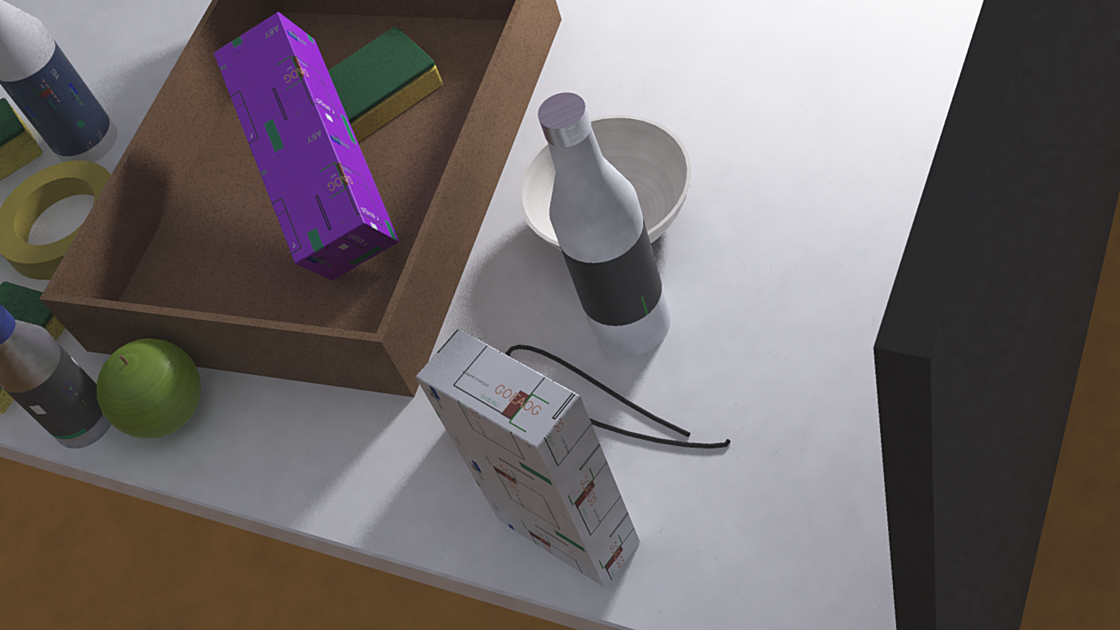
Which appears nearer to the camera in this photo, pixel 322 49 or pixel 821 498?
pixel 821 498

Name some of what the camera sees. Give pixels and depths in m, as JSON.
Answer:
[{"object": "box", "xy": [531, 454], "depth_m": 0.772}, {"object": "bottle", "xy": [602, 235], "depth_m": 0.895}]

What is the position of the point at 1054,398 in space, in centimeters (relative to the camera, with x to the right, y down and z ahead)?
(46.2, 7.8, 128.3)

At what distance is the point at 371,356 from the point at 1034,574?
900mm

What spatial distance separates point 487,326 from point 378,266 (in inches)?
4.61

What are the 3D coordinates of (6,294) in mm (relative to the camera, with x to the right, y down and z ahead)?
(-465, -17, 1155)

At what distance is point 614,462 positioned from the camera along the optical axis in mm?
959

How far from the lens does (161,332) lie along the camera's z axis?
1060mm

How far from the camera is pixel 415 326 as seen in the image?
3.343 ft

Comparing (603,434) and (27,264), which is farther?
(27,264)

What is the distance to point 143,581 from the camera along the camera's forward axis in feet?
5.91

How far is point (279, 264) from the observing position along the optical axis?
113.5cm

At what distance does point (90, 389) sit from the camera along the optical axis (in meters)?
1.06

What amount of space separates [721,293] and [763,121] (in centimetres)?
17.0

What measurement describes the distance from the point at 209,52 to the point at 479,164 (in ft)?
1.01

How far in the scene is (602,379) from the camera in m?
1.00

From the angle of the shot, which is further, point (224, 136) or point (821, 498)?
point (224, 136)

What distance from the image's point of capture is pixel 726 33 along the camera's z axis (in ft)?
3.85
